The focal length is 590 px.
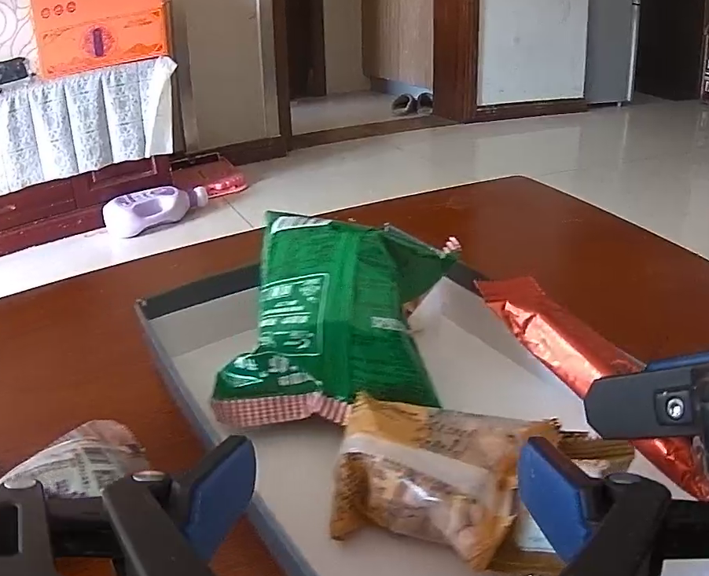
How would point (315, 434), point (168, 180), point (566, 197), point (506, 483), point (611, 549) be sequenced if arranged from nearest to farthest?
point (611, 549) < point (506, 483) < point (315, 434) < point (566, 197) < point (168, 180)

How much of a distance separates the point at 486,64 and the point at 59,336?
2.823 metres

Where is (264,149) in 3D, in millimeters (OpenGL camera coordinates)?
(-375, 573, -2377)

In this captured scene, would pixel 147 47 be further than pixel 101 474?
Yes

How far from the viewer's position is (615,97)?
132.78 inches

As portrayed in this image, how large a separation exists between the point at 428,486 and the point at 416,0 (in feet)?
11.171

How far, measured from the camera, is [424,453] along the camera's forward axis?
200 mm

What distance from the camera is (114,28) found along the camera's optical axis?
5.089 ft

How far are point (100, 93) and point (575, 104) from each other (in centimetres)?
265.2

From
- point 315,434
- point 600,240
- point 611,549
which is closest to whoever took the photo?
point 611,549

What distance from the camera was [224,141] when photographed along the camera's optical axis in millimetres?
2300

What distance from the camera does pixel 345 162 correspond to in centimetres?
229.6

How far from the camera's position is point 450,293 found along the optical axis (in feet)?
1.173

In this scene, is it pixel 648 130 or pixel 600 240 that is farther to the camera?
pixel 648 130

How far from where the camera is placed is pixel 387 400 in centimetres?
25.1

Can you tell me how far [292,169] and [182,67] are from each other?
588 millimetres

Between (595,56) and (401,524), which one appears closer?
(401,524)

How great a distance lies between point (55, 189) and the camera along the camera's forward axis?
168.3 centimetres

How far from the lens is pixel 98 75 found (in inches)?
61.77

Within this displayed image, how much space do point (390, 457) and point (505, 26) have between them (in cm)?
299.9

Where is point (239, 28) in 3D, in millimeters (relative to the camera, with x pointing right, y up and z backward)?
(-459, 1014, -2119)

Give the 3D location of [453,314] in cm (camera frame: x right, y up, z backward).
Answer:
(6.0, -1.6, -35.4)

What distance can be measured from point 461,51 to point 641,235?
2526 millimetres
